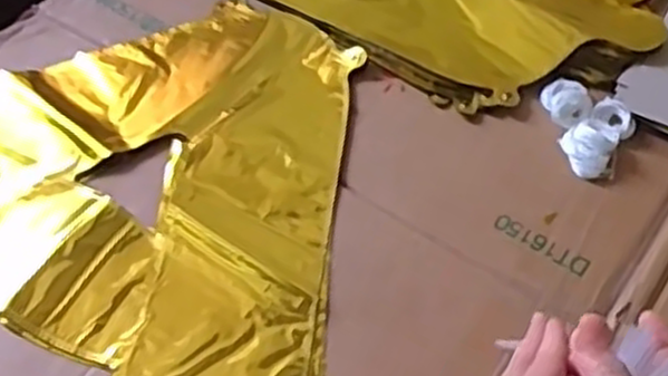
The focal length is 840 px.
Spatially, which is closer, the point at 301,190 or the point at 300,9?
the point at 301,190

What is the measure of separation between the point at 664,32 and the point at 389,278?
0.870ft

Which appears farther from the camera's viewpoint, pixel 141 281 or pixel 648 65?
pixel 648 65

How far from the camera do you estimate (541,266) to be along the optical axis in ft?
1.691

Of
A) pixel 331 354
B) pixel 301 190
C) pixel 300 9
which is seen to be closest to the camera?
pixel 331 354

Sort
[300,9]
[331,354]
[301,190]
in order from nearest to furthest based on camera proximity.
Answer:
[331,354] → [301,190] → [300,9]

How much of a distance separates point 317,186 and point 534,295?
0.506 feet

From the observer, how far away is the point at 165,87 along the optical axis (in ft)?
1.973

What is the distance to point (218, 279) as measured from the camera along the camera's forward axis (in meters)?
0.521

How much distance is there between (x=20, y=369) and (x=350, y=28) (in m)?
0.320

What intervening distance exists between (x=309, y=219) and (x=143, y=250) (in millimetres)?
106

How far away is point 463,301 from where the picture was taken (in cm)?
50.7

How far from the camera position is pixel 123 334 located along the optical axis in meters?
0.503

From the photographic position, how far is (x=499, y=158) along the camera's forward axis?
1.840 feet

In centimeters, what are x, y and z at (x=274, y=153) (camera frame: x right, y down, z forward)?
(-3.8, -2.2, 56.0)

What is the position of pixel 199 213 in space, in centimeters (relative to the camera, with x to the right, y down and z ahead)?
(-8.6, 1.7, 54.2)

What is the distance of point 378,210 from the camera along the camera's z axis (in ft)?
1.777

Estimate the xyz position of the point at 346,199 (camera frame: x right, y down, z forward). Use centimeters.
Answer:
(0.8, 0.8, 54.4)

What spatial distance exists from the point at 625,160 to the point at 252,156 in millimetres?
246

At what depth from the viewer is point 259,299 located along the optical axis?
512 millimetres

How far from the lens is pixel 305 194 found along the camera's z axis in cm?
54.6

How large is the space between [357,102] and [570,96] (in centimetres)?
14.6

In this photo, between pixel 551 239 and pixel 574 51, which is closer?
pixel 551 239
